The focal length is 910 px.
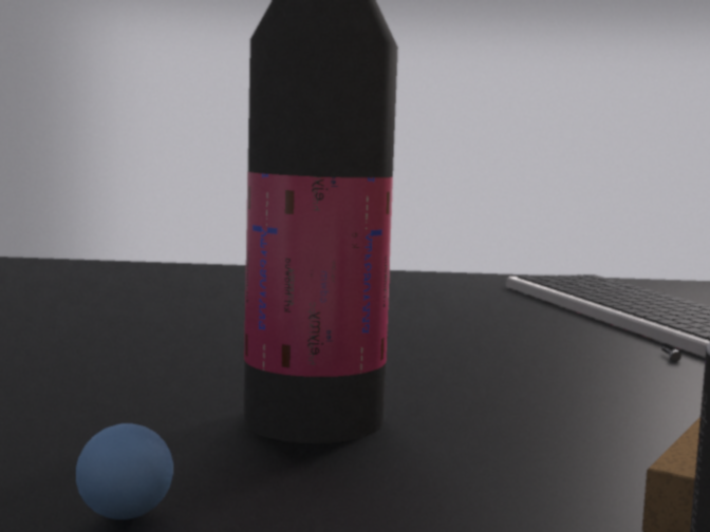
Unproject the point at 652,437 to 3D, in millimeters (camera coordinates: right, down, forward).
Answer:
(185, 107, 560)

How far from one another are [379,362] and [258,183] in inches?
5.12

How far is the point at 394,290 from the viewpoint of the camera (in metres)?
1.086

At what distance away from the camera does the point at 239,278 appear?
1.144 metres

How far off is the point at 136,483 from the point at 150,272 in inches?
30.72

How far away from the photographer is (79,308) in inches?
36.06

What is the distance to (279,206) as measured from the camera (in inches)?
20.48

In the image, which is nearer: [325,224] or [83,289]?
[325,224]

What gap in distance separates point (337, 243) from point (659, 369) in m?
0.350

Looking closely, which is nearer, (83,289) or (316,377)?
(316,377)

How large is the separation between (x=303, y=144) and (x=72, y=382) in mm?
265

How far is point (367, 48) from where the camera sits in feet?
1.675

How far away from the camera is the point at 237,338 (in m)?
0.804

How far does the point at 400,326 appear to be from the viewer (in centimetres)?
87.6

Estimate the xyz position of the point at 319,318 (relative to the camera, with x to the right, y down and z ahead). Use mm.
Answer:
(-20, 30, 524)

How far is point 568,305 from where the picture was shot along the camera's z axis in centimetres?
99.2
